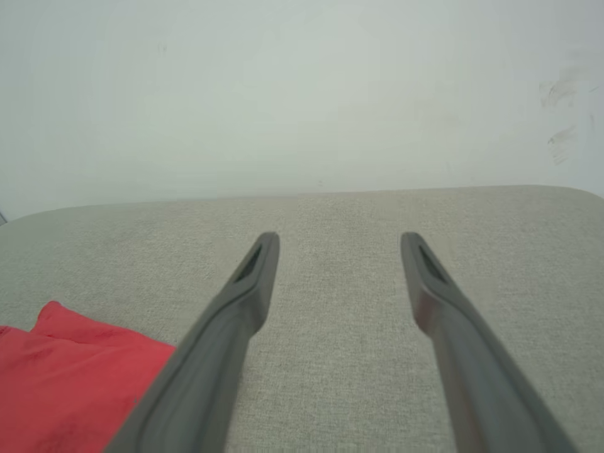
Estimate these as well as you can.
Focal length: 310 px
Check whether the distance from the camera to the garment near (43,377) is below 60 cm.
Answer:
yes
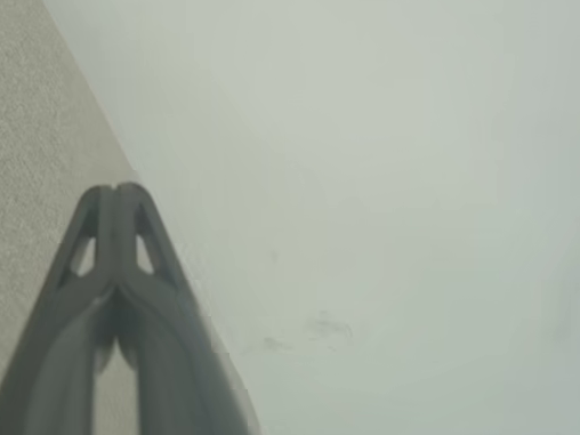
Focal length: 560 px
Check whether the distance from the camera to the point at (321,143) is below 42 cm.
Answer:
no
